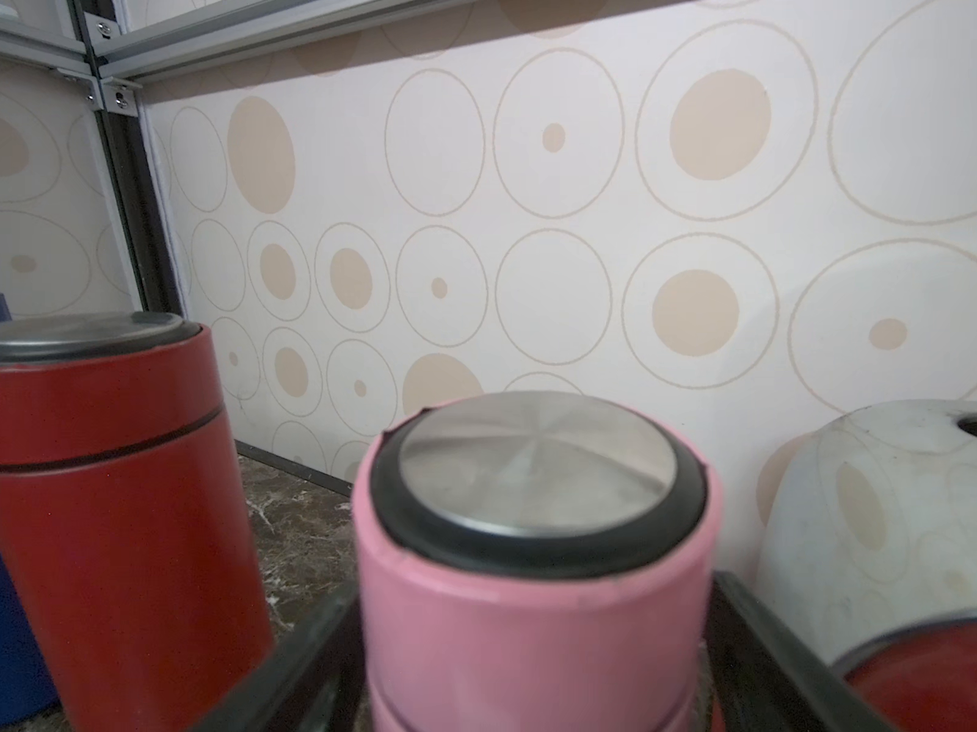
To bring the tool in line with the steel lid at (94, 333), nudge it left.
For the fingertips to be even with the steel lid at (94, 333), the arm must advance 5 cm.
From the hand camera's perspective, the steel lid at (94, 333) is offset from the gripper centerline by 4 cm up.
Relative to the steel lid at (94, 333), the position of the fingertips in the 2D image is lower.
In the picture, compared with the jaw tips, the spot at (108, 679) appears lower.
